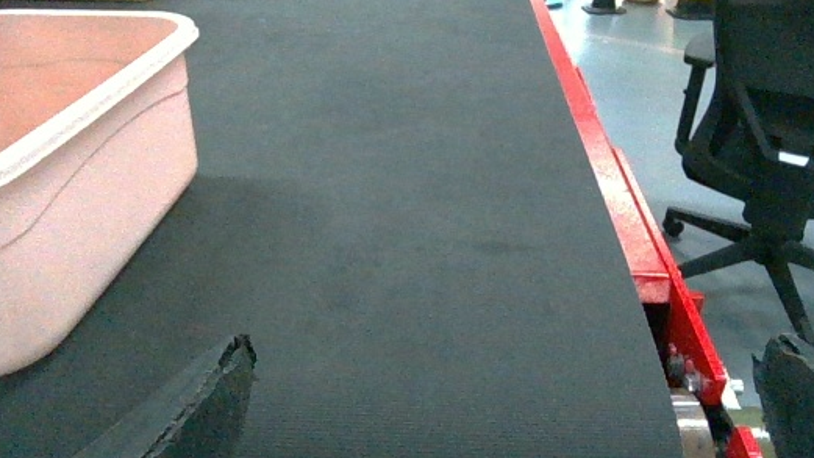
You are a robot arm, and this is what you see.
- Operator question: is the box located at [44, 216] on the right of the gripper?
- no
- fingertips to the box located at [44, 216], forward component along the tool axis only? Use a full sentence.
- Looking down the gripper's axis, the fingertips are behind the box located at [44, 216] by 227 mm.
